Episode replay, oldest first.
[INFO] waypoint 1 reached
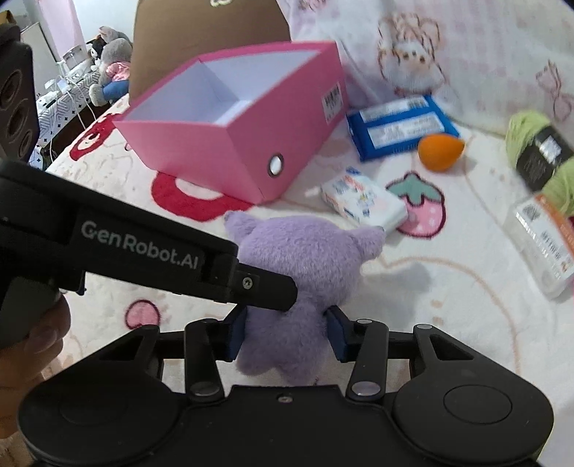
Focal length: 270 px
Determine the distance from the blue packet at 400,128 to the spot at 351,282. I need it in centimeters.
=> 22.4cm
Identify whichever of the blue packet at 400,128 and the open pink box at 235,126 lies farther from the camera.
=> the blue packet
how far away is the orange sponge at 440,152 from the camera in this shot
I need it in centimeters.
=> 23.3cm
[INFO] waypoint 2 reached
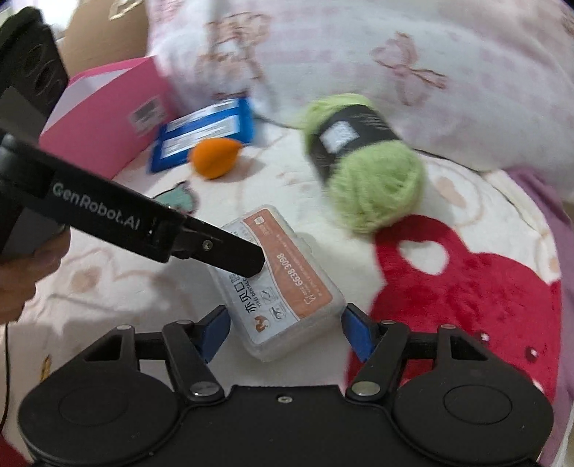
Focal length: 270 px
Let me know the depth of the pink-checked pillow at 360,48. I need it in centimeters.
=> 21.9cm
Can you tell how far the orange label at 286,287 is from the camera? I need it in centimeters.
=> 13.2cm
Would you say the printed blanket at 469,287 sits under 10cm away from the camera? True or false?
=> false
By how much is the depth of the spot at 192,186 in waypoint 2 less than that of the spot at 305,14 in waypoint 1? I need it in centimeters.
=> 7.2cm
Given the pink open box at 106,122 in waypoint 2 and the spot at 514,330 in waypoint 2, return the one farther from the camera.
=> the pink open box at 106,122 in waypoint 2
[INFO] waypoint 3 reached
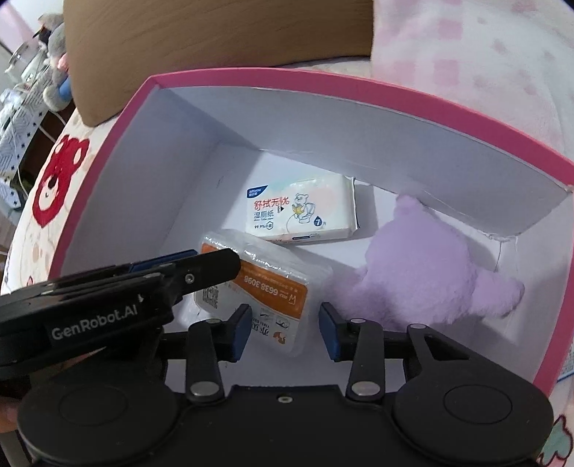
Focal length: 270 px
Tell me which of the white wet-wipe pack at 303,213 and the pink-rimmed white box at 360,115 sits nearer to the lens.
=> the pink-rimmed white box
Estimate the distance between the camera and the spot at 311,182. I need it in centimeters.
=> 18.6cm
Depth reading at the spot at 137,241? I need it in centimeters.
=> 21.9cm
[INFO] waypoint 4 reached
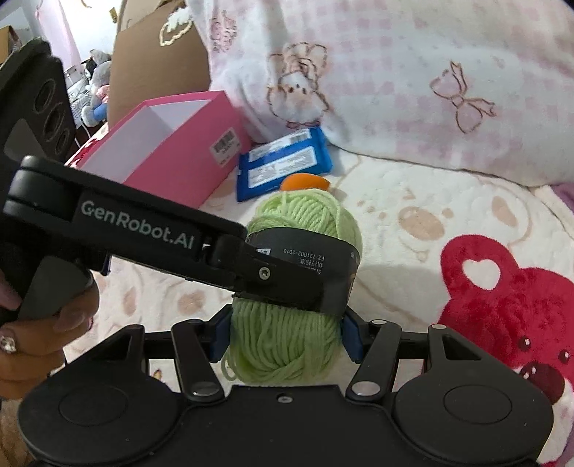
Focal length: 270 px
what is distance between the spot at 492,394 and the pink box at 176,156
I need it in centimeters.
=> 34.4cm
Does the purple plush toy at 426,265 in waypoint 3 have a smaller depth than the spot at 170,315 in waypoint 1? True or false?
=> true
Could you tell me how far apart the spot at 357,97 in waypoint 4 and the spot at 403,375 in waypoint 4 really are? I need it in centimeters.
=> 27.9cm
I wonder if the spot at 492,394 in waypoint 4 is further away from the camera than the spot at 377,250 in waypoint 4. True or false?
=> false
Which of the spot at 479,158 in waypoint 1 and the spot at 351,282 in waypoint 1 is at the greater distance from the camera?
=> the spot at 479,158 in waypoint 1
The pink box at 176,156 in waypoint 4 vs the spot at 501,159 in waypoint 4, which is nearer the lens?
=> the spot at 501,159 in waypoint 4
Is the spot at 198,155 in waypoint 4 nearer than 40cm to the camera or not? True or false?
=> true
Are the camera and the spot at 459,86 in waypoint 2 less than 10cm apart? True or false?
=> false
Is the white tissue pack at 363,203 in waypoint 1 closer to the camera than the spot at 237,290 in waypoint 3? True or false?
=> false
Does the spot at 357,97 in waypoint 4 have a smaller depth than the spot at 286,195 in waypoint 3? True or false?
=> false
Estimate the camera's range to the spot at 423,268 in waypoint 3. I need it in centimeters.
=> 14.0cm
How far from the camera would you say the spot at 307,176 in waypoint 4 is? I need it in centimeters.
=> 27.5cm
